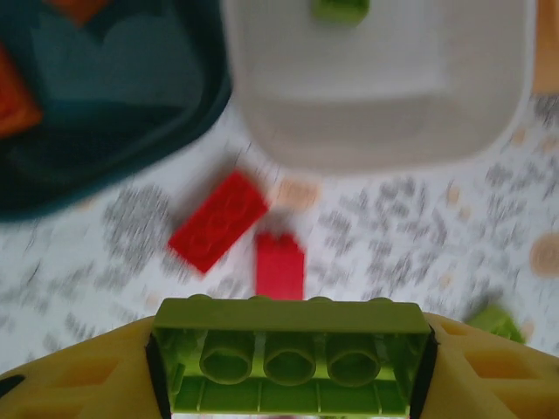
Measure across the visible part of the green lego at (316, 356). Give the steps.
Actual span ~ 5.6 cm
Endpoints: (160, 354), (421, 358)
Span in the image = sqrt((421 - 160)**2 + (358 - 354)**2) = 261 px
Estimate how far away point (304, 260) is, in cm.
21.4
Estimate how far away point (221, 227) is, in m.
0.213
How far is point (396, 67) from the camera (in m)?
0.233
